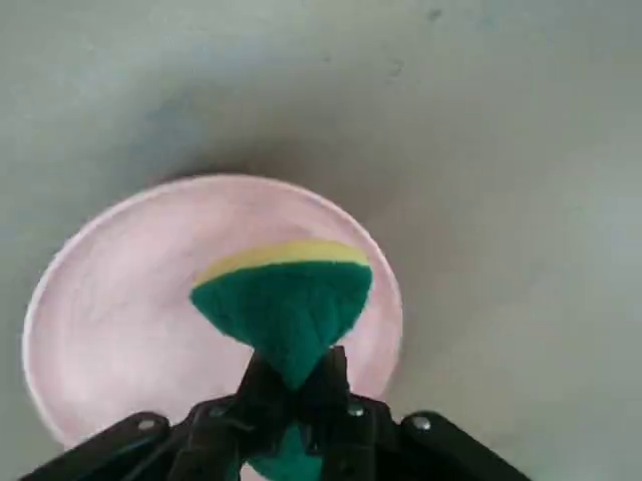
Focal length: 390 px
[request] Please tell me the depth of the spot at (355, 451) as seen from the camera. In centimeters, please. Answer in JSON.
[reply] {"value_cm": 8.6}
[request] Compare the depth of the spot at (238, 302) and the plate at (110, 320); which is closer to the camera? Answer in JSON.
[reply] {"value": "spot at (238, 302)"}
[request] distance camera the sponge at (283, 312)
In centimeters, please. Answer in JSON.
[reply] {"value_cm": 13.2}
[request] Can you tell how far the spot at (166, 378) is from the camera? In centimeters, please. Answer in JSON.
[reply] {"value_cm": 22.9}
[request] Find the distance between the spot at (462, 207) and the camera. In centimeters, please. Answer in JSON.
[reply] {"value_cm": 24.3}
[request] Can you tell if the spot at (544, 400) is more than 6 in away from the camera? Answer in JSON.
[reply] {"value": true}
